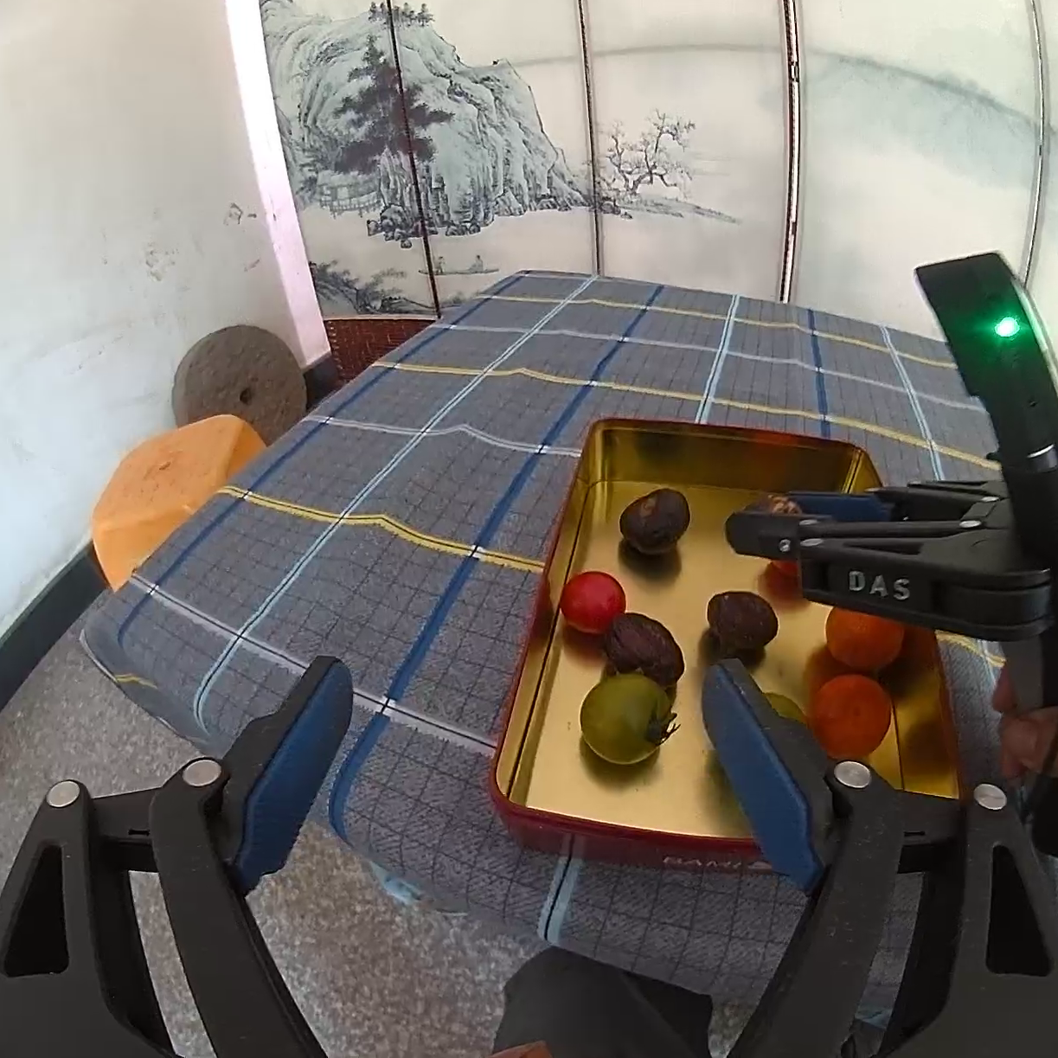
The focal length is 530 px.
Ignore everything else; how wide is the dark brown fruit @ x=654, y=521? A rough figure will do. Approximately 4 centimetres.
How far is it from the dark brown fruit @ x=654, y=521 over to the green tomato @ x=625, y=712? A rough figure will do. That's roughly 12 centimetres.
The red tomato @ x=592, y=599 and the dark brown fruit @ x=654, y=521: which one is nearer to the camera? the red tomato
